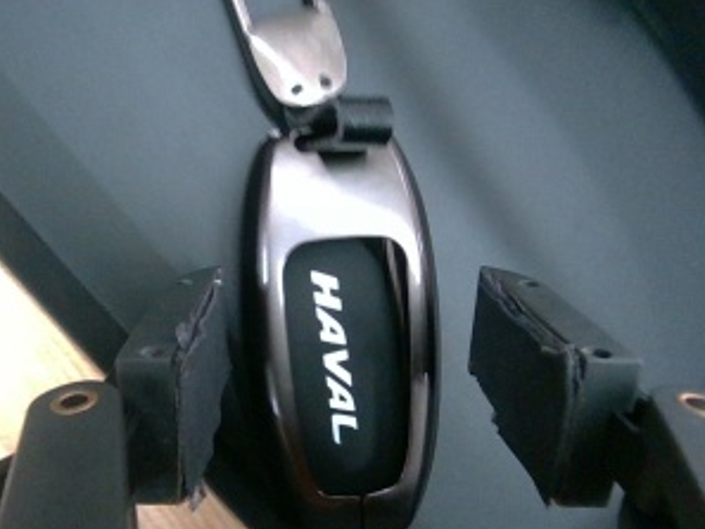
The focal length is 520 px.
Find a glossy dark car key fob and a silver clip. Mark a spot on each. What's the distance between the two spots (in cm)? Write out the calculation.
Glossy dark car key fob: pixel (343, 292), depth ≈ 9.1 cm
Silver clip: pixel (290, 41), depth ≈ 10.7 cm
Gap across the image ≈ 5.3 cm
Depth gap = 10.7 − 9.1 = 1.6 cm
Straight-line distance = √(gap across the image² + depth gap²) = √(5.3² + 1.6²) = 5.5 cm
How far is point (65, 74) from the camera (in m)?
0.114
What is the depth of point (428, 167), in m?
0.126
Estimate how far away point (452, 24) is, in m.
0.126
